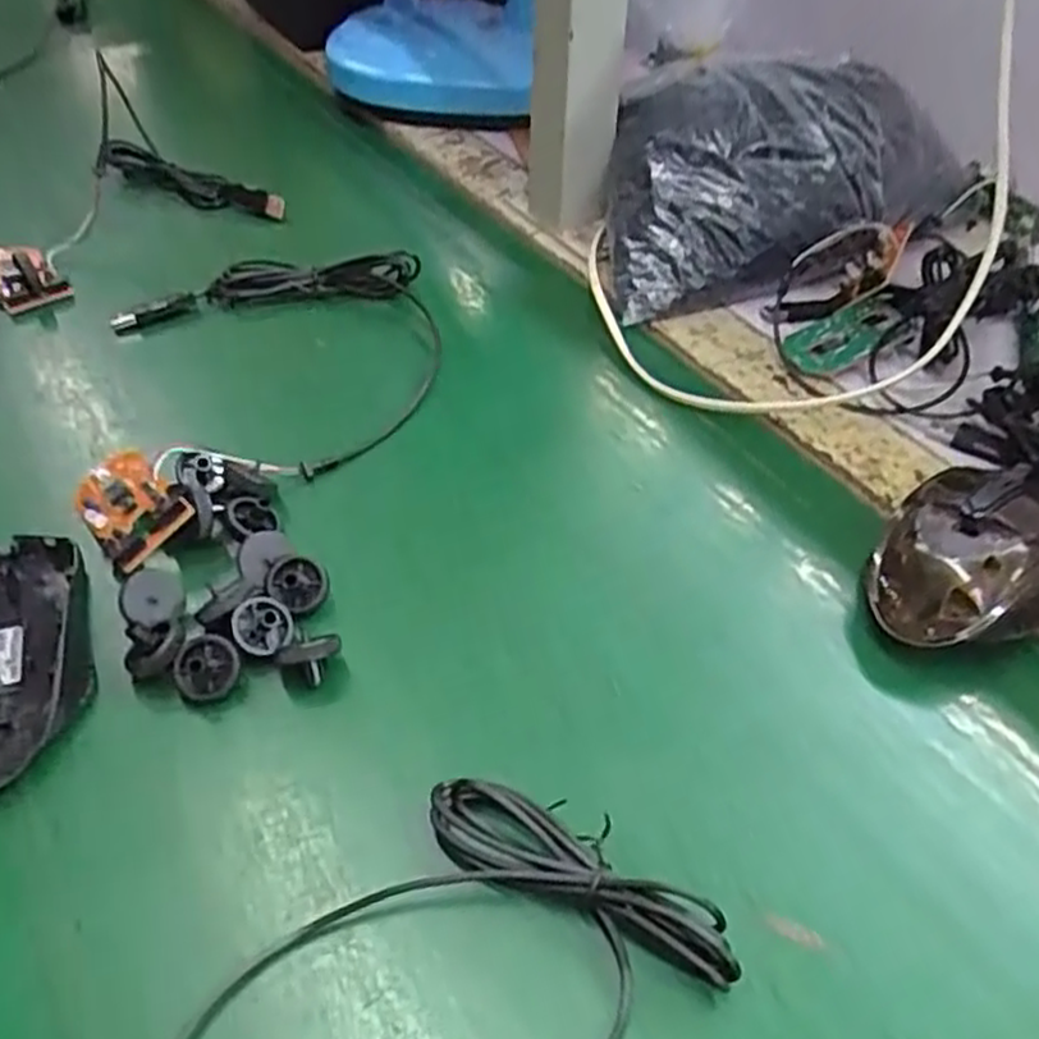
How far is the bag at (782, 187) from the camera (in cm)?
55.4
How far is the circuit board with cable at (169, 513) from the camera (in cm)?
44.9
